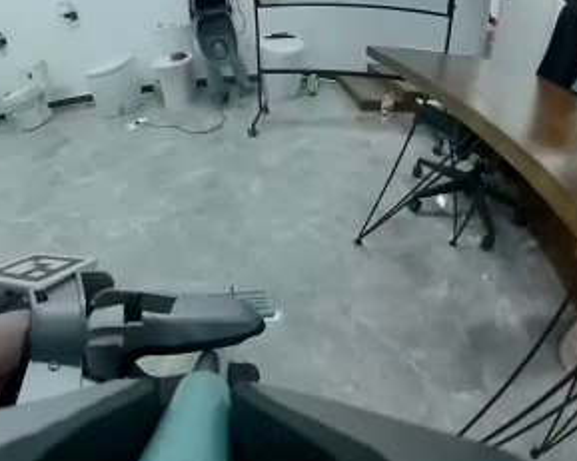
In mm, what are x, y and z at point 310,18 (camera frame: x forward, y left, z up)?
(2830, -334, 2154)

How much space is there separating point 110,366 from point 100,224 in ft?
4.711

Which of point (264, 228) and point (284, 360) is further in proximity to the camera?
point (264, 228)

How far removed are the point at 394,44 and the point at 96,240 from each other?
3480 millimetres

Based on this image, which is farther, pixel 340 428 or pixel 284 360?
pixel 284 360

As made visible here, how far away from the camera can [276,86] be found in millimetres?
2735

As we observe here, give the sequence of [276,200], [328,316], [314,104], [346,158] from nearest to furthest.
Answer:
1. [328,316]
2. [276,200]
3. [346,158]
4. [314,104]

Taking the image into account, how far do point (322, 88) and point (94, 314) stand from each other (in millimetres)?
3312

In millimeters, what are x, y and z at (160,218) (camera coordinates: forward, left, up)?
(1364, 611, 60)

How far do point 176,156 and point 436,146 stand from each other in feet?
5.627

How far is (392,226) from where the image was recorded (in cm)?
142.0

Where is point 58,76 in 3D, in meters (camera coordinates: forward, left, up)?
(2.651, 2.594, 1.906)

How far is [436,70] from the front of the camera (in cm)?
65.0

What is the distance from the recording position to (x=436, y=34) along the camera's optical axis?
3051 millimetres

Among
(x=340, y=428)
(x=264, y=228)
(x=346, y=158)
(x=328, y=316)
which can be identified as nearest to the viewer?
(x=340, y=428)

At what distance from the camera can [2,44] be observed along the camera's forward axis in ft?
7.250

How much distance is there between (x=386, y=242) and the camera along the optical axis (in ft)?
4.385

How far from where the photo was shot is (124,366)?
0.150 meters

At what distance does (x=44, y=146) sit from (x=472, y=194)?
3.134 m

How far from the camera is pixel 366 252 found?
1.284 metres

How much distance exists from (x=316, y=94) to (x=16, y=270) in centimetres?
310.8

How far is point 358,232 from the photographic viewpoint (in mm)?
1376

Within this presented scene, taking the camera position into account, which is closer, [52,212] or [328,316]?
[328,316]
